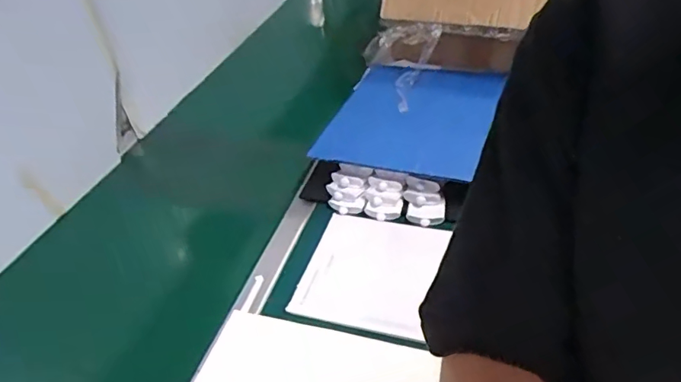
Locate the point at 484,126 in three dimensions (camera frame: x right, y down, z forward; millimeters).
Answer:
(332, -149, 1197)

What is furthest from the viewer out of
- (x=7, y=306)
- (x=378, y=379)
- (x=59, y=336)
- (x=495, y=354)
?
(x=59, y=336)

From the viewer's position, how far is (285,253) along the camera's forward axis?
78.8cm

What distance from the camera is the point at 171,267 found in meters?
1.189

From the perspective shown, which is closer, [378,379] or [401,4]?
[378,379]

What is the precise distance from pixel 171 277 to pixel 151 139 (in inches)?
13.05

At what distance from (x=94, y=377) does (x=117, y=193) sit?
47.5 cm

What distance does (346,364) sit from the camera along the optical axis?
2.084 ft

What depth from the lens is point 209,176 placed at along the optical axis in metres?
1.117

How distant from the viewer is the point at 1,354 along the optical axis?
1050 millimetres

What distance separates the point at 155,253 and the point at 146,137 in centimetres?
25.8

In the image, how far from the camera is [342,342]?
659mm

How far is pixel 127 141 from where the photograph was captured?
1.091 m

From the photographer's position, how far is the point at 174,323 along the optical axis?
126.0 centimetres

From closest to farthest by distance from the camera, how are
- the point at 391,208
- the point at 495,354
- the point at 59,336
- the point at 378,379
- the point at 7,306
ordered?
1. the point at 495,354
2. the point at 378,379
3. the point at 391,208
4. the point at 7,306
5. the point at 59,336

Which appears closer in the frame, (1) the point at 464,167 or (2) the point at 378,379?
(2) the point at 378,379

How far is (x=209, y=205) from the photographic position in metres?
1.145

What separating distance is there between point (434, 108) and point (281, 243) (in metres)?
0.502

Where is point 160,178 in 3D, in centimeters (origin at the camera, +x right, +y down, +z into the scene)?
(-37.6, -2.6, 108.0)

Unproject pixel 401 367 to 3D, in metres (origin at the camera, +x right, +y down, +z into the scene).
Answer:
(0.074, 0.212, 0.621)

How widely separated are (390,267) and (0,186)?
39.41 inches

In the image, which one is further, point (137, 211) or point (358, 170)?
point (137, 211)
